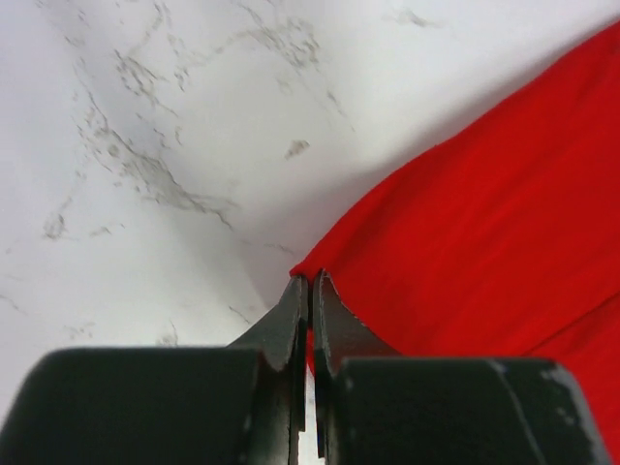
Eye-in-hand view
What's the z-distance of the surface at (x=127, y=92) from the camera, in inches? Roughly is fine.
6
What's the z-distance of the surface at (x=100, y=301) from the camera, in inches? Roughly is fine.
7
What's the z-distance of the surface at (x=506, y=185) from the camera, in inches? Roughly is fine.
7
